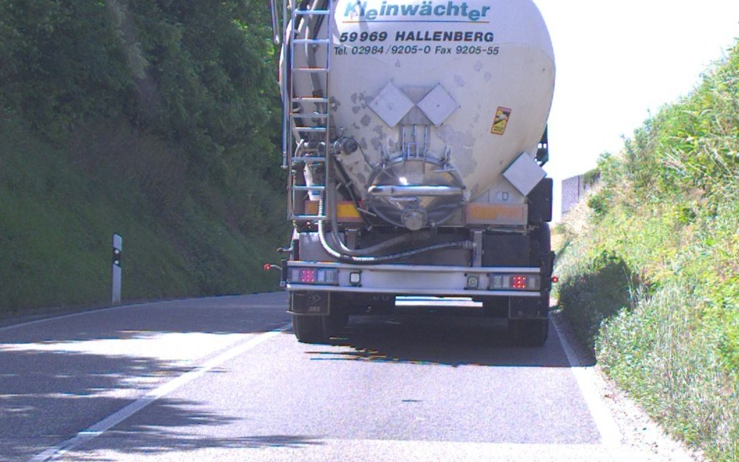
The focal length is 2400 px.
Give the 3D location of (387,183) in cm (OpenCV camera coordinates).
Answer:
(15, -41, 2119)

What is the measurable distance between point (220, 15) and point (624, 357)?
38.7m

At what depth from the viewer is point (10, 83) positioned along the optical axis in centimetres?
4253

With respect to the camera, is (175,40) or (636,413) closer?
(636,413)

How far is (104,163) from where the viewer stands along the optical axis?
152ft

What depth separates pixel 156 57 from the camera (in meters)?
49.6

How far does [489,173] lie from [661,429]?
6.40m

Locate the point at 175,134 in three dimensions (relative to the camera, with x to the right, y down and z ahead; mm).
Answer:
(-4560, -2245, 56613)

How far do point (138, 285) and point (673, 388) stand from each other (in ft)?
73.0

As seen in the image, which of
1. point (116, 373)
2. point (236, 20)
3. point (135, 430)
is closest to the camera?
point (135, 430)

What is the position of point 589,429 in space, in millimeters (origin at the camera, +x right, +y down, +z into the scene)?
(1398, 1249, 15216)

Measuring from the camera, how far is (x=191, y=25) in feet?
164

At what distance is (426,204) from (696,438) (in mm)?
8034

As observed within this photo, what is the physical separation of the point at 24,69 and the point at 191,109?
989 cm

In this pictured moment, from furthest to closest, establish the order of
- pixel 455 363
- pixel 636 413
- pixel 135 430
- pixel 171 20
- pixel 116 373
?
pixel 171 20 → pixel 455 363 → pixel 116 373 → pixel 636 413 → pixel 135 430

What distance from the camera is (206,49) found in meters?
54.3

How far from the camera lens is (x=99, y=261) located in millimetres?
38184

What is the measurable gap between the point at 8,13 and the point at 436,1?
20728 millimetres

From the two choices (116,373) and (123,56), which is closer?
(116,373)

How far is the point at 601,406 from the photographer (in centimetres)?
1694

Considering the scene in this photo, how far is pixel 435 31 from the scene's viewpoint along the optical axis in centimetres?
2093

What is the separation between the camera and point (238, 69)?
5898 cm

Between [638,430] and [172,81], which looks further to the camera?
[172,81]
